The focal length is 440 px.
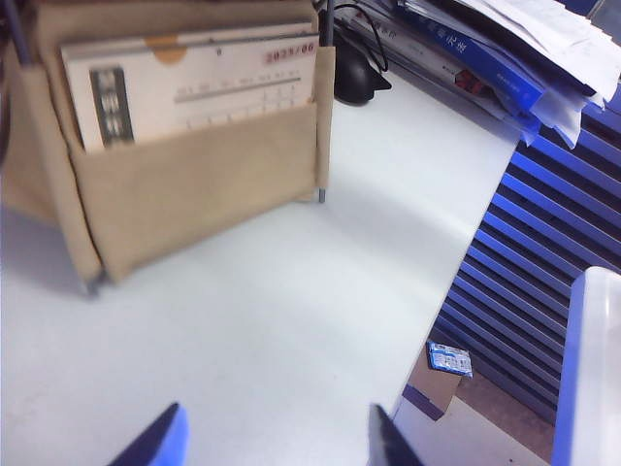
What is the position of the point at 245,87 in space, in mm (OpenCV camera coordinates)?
(-45, -90, 271)

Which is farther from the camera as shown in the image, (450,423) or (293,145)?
(450,423)

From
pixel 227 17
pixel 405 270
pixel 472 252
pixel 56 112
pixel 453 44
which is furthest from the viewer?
pixel 472 252

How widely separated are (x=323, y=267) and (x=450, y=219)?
0.497 feet

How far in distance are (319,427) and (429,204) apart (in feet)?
0.795

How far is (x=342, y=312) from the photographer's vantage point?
29.8cm

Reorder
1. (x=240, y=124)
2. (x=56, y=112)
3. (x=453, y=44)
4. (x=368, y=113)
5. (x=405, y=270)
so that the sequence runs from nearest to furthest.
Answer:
(x=56, y=112) < (x=240, y=124) < (x=405, y=270) < (x=368, y=113) < (x=453, y=44)

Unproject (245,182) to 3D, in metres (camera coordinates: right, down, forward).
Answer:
(-0.050, -0.035, 0.298)

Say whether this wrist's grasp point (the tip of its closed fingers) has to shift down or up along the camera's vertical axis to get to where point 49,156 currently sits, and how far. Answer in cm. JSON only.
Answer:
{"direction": "up", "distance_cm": 7.5}

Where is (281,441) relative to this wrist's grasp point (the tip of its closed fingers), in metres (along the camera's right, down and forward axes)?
(-0.010, 0.070, 0.135)

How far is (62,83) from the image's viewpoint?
202 millimetres

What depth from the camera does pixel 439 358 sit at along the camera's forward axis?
44.65 inches

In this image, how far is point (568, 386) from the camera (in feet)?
1.095

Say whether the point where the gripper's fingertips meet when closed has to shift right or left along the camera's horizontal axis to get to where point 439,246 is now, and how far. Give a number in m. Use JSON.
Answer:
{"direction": "right", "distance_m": 0.112}

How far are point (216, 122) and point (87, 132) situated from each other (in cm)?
7.3

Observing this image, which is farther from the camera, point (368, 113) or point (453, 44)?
point (453, 44)

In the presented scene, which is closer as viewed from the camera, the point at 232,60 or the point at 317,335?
the point at 232,60

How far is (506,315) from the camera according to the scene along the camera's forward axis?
1071 mm

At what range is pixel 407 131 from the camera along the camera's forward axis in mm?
496

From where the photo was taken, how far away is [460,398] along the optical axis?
1163 millimetres

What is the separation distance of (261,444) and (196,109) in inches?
7.22

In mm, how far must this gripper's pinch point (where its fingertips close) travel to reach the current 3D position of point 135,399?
158

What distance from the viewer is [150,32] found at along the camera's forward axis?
22.6 centimetres

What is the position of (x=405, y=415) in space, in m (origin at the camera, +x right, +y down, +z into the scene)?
(0.212, 0.444, 1.086)

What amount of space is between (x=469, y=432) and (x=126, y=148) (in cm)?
113.1

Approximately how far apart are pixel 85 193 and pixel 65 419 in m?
0.109

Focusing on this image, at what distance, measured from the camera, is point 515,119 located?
0.587m
